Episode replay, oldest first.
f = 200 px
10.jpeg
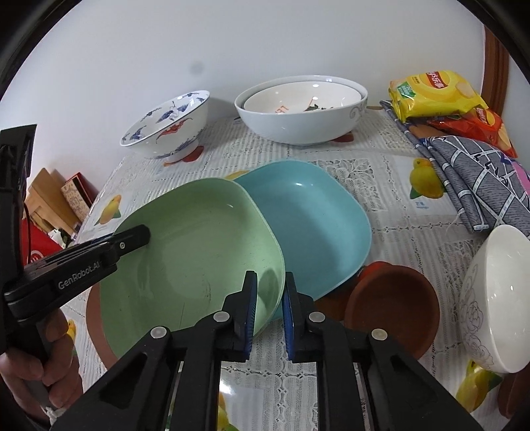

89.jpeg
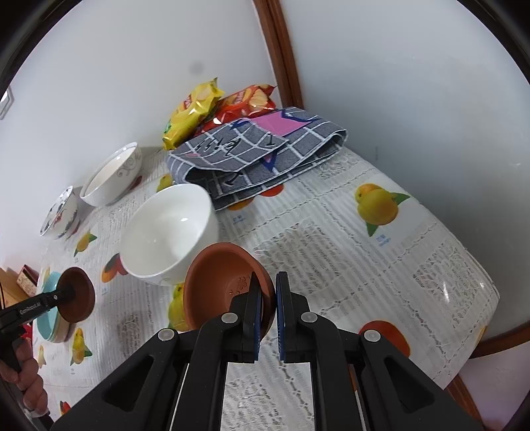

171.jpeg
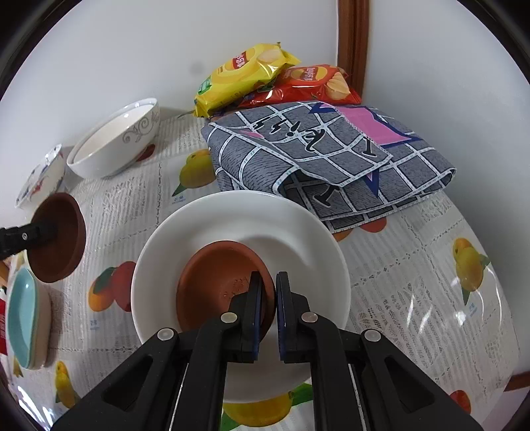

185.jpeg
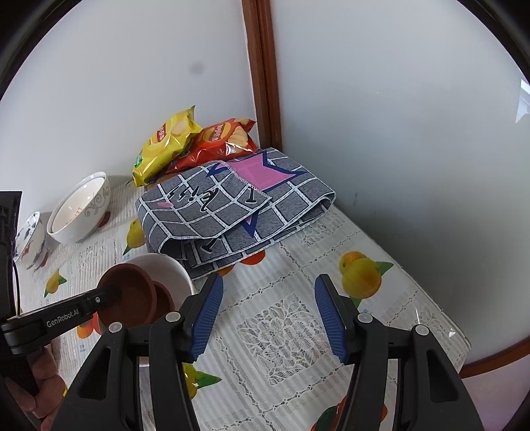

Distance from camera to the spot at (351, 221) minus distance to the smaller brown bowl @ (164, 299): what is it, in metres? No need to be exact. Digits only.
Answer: 0.11
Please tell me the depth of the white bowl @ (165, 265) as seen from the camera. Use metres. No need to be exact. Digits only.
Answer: 0.19
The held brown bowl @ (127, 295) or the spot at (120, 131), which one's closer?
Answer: held brown bowl @ (127, 295)
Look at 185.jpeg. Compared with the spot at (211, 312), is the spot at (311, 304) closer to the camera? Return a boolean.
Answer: false
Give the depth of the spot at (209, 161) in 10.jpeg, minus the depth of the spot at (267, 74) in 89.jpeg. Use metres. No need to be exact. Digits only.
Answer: -0.20
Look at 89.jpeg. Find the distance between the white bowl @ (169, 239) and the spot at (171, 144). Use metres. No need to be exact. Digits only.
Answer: 0.27
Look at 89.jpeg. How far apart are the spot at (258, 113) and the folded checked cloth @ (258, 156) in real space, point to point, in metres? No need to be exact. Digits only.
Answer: 0.16
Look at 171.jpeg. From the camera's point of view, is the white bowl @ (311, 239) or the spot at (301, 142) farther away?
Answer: spot at (301, 142)
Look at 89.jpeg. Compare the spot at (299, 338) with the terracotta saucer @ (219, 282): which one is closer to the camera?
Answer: spot at (299, 338)
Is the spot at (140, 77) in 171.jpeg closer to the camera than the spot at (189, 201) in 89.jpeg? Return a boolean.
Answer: false
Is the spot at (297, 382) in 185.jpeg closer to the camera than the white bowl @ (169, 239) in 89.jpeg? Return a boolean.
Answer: true
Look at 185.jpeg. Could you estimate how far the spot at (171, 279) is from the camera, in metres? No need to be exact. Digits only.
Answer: 0.20
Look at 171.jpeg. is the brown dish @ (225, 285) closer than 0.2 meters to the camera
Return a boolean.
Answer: true
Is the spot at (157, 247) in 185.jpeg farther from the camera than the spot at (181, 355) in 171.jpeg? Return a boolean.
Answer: true
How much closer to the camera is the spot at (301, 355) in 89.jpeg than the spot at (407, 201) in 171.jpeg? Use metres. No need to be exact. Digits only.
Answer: 0.11
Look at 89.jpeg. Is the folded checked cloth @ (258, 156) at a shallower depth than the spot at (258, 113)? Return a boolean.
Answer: true
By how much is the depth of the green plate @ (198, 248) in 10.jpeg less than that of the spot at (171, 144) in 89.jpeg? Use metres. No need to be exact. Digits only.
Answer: 0.24
